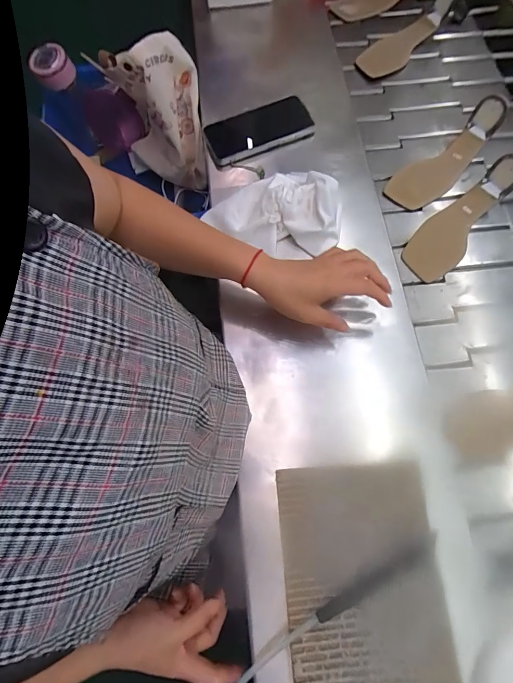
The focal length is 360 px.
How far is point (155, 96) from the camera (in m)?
0.530
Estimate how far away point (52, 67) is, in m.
0.582
